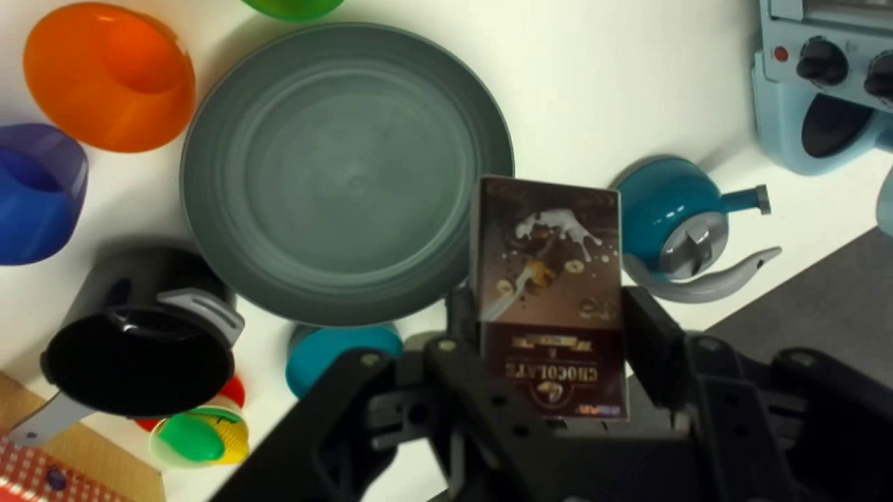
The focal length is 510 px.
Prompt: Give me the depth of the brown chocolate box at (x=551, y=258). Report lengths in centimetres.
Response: 15.2 centimetres

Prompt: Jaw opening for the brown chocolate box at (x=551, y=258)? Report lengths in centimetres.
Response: 4.4 centimetres

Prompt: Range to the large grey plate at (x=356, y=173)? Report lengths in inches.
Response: 16.6 inches

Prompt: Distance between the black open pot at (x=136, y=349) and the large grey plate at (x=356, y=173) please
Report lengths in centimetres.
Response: 23.3 centimetres

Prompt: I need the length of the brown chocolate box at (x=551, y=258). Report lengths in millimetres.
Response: 70 millimetres

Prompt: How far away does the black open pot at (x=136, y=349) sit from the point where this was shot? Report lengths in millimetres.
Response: 424 millimetres

